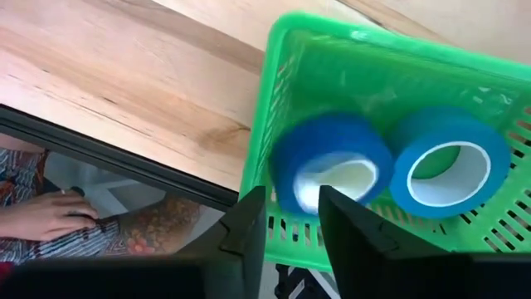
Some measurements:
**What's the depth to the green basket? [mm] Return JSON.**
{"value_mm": 151}

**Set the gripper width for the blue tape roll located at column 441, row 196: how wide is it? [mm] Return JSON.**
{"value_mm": 65}

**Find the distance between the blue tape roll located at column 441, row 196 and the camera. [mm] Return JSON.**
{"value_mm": 170}

